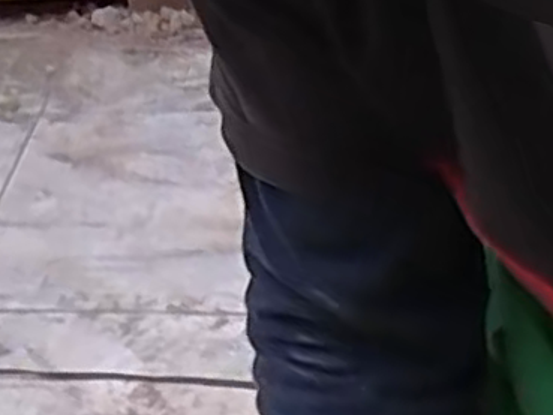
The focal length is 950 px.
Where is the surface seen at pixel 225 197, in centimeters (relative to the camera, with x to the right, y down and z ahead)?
(-6.0, -1.2, 111.6)

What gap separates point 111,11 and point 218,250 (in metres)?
0.658

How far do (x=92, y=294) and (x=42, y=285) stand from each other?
0.062 meters

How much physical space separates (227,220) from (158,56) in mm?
480

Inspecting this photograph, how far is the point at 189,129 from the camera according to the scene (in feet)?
4.110

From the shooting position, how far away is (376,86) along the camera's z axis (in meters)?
0.308

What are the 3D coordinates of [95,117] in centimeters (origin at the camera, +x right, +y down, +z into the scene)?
(-25.0, -12.4, 129.3)

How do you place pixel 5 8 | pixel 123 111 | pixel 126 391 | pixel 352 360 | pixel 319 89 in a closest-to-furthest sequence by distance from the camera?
pixel 319 89 < pixel 352 360 < pixel 126 391 < pixel 123 111 < pixel 5 8

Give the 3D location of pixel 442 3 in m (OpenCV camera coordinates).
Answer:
(0.043, -0.053, 0.246)

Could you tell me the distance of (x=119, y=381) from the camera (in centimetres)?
89.3

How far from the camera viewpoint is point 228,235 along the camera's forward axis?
105.4 centimetres

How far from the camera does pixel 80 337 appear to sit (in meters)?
0.947

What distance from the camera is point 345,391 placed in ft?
1.283

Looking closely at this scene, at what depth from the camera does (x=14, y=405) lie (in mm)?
870

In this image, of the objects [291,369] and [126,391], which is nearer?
[291,369]

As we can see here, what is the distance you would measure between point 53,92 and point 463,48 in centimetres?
117.0

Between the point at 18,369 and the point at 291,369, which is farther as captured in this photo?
the point at 18,369

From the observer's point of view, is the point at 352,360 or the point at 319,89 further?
the point at 352,360

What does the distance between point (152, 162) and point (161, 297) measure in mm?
253

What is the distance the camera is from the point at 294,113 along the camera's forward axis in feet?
1.097

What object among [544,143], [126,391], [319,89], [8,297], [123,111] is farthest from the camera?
[123,111]

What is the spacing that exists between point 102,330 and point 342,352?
1.986 ft

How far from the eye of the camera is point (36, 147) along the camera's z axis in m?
1.242
